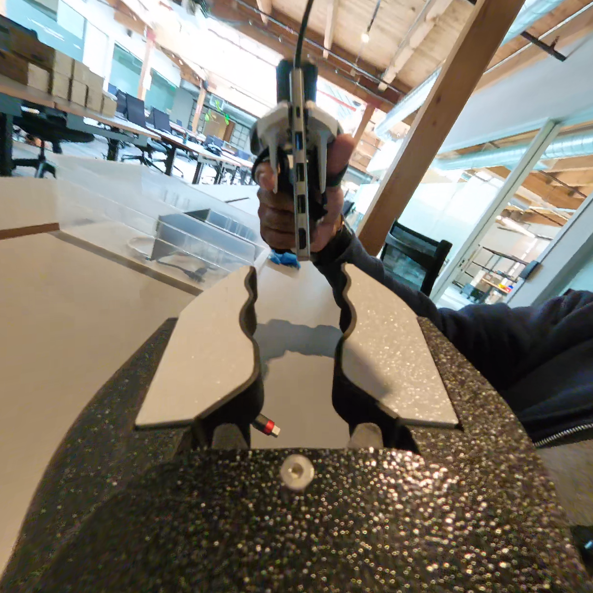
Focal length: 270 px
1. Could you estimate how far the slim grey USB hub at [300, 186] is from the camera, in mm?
180mm
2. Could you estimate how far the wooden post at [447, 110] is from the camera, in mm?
1427mm
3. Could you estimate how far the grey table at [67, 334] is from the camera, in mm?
246mm
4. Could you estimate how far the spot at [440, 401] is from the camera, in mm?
65mm
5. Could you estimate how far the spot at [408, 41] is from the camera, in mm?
3510mm
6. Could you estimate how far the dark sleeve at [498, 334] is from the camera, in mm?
387mm
